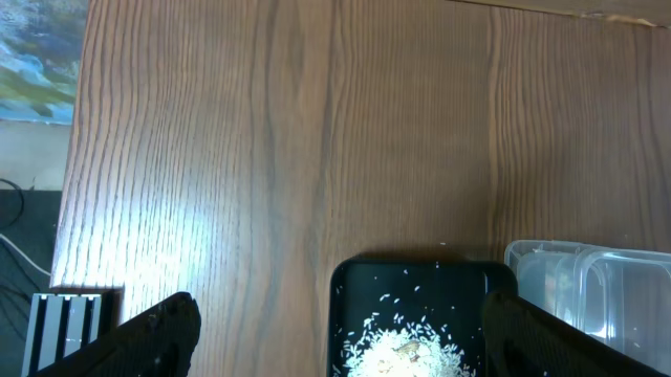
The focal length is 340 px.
Report the distance the black tray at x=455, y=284 lies ahead of the fingertips along the gripper's heading. (in inches) No need to be exact. Don't use digits. Answer: eight inches
Estimate how far the black tray sits to the left or right of the gripper tips. (in inches) No need to be exact. Don't use digits. Answer: right five inches
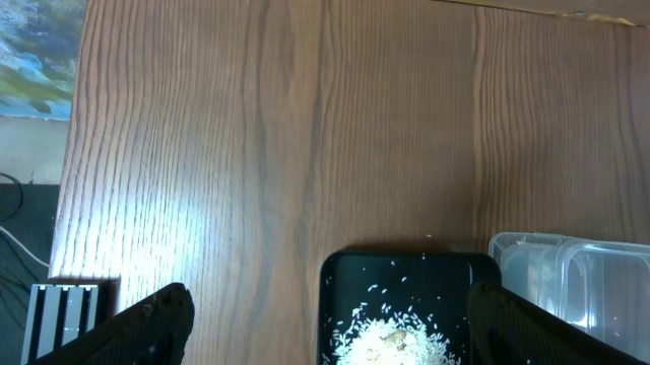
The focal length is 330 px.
Report the distance the black tray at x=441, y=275 lies ahead of the fingertips along the gripper's heading. (in inches) No need to be exact. Don't use digits. Answer: nine inches
Estimate how far the black tray sits to the left or right of the gripper tips. (in inches) No need to be exact. Don't use digits. Answer: right five inches
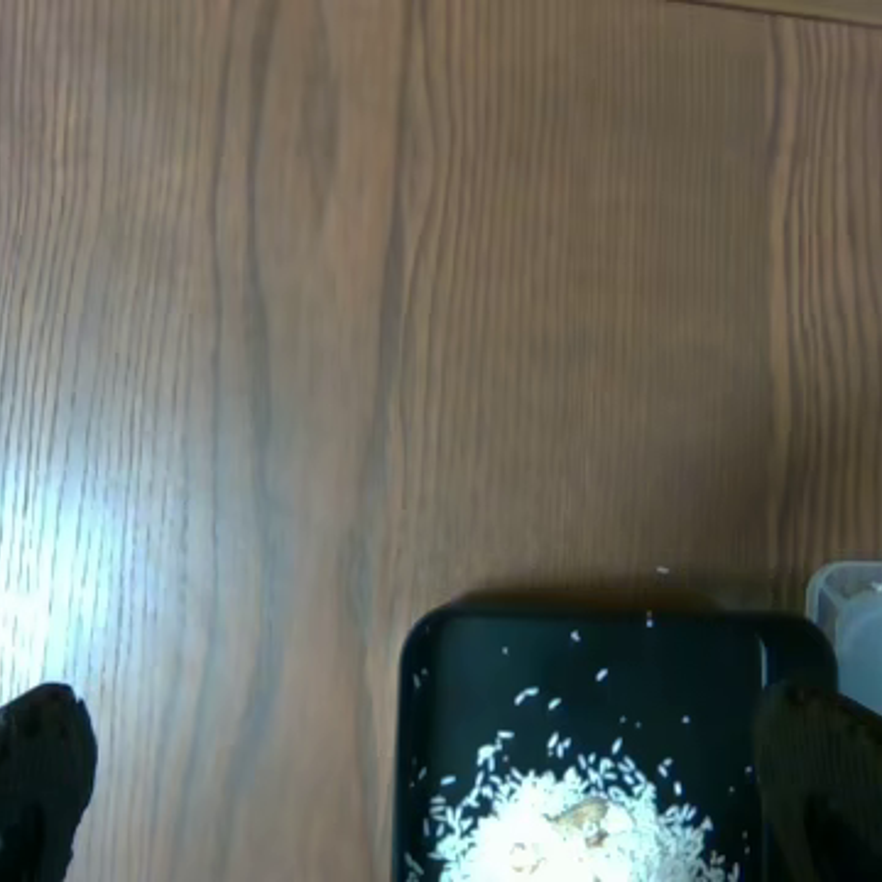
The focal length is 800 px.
Report the distance the black tray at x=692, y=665 lies ahead of the fingertips along the gripper's heading. (in inches) No need to be exact. Don't use digits. Answer: nine inches
Estimate how far the black tray sits to the left or right of the gripper tips. (in inches) No need to be exact. Don't use digits. Answer: right five inches
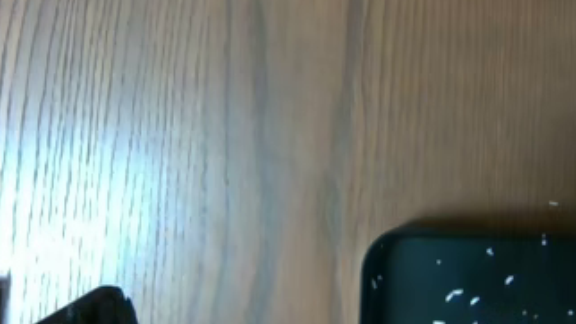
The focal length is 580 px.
Report the distance the black tray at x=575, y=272 lies ahead of the fingertips along the gripper's heading. (in inches) No need to be exact. Don't use digits. Answer: nine inches
Estimate how far the black tray sits to the left or right of the gripper tips. (in inches) No need to be exact. Don't use digits. Answer: right five inches
